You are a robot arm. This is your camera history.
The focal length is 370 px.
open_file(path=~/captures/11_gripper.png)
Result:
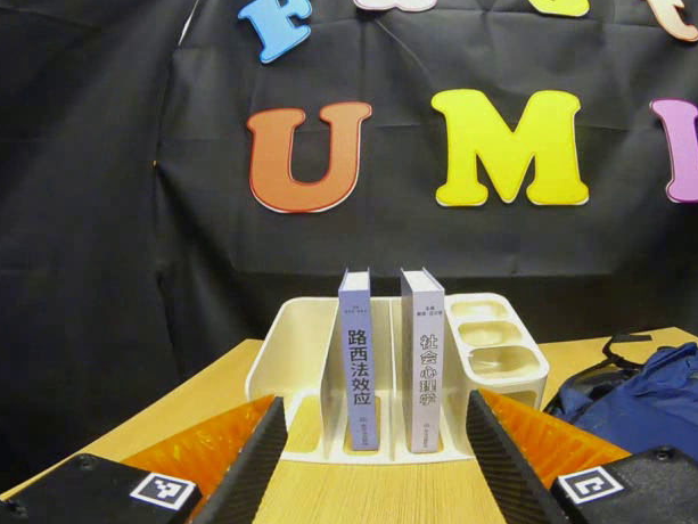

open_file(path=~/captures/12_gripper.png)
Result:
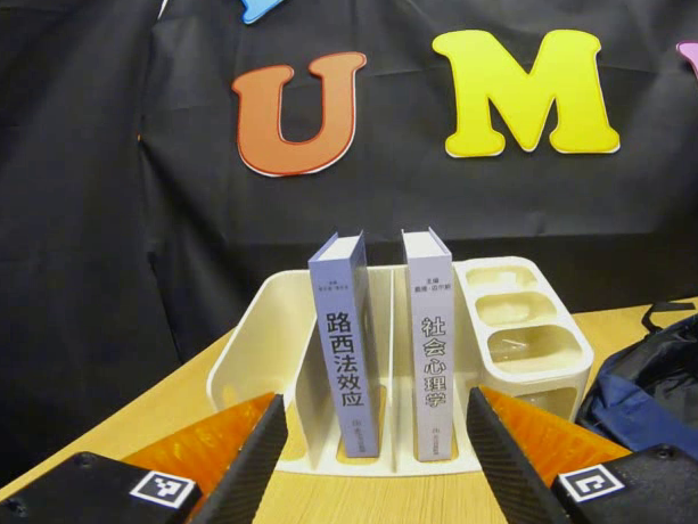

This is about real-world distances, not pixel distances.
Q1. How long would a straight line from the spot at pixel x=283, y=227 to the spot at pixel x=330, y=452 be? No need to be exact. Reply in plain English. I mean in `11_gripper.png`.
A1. Measured point to point, the spot at pixel x=283, y=227 and the spot at pixel x=330, y=452 are 56 centimetres apart.

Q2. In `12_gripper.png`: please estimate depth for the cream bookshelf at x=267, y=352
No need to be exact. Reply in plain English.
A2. The cream bookshelf at x=267, y=352 has a depth from the camera of 42 centimetres.

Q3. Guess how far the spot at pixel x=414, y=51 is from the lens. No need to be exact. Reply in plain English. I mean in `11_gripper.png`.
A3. Measured from the camera, the spot at pixel x=414, y=51 is 71 centimetres away.

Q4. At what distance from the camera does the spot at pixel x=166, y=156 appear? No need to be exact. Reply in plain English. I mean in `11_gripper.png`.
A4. The camera is separated from the spot at pixel x=166, y=156 by 81 centimetres.

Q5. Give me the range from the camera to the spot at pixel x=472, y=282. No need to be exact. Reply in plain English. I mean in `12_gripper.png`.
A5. Along the camera's viewing axis, the spot at pixel x=472, y=282 is 41 centimetres out.

